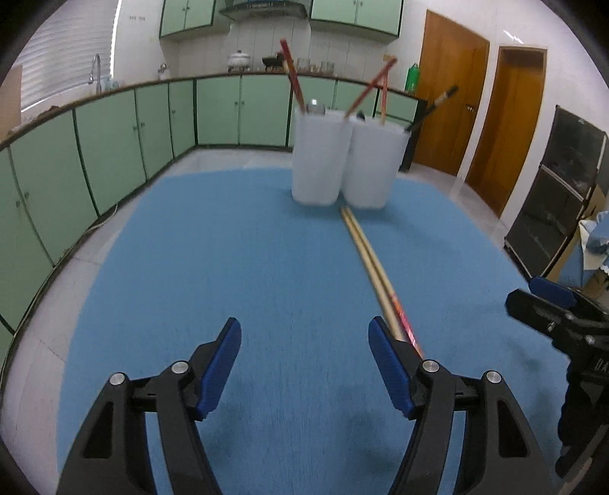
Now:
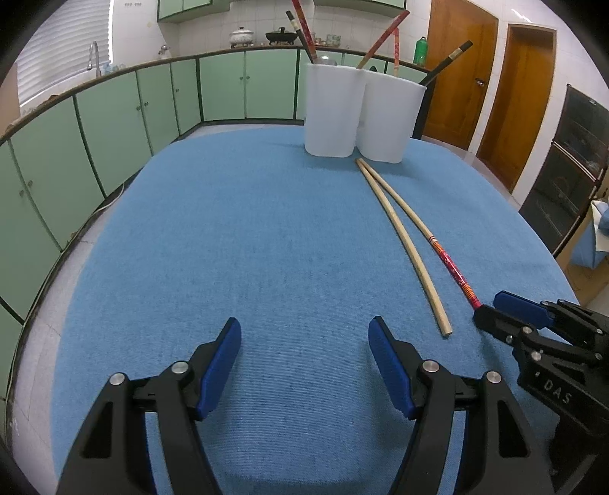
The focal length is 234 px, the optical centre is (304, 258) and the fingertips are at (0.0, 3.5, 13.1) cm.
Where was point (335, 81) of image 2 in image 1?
[321, 133]
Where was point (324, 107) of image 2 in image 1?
[310, 157]
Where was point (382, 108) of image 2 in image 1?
[367, 157]
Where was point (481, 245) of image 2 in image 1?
[456, 289]
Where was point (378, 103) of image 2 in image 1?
[364, 152]
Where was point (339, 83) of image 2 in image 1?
[326, 136]
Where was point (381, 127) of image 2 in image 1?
[366, 175]
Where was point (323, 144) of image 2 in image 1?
[309, 191]
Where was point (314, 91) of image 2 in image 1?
[302, 141]
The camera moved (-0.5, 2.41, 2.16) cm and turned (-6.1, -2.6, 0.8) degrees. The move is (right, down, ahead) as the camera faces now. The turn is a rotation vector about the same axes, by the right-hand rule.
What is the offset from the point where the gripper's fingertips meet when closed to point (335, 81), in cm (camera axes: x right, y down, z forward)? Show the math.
Same point in image 1: (321, 133)
Lens distortion: too large to triangulate
Estimated depth ≈ 19.7 cm
Right of the camera ≈ 3.3 cm
Down from the camera ≈ -19.2 cm
Offset = (right, down, depth) − fingertips = (3.3, -19.2, 19.7) − (0.0, 3.5, 13.1) = (3.3, -22.7, 6.6) cm
If I closed now, would that point be between the fingertips? no
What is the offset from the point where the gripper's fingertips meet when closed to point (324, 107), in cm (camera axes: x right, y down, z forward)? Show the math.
Same point in image 1: (310, 157)
Lens distortion: too large to triangulate
Estimated depth ≈ 22.5 cm
Right of the camera ≈ 2.3 cm
Down from the camera ≈ -17.3 cm
Offset = (right, down, depth) − fingertips = (2.3, -17.3, 22.5) − (0.0, 3.5, 13.1) = (2.3, -20.8, 9.4) cm
If I closed now, would that point be between the fingertips? no
